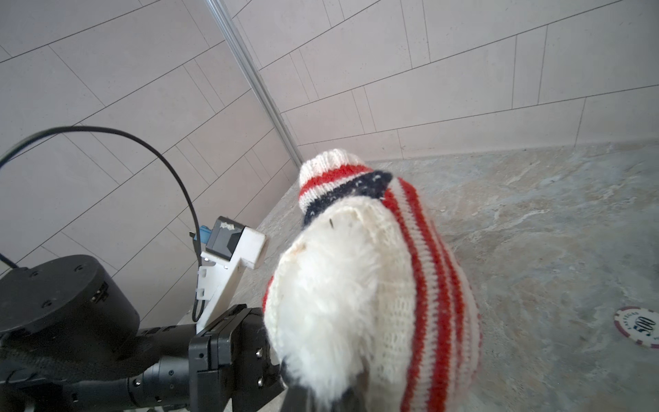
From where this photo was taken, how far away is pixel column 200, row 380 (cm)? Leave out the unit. 16
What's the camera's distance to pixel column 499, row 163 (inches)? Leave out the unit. 19
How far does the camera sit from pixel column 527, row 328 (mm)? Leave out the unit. 281
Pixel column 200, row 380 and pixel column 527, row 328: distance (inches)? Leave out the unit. 14
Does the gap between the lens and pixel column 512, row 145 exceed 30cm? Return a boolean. True
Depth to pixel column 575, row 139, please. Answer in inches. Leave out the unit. 17
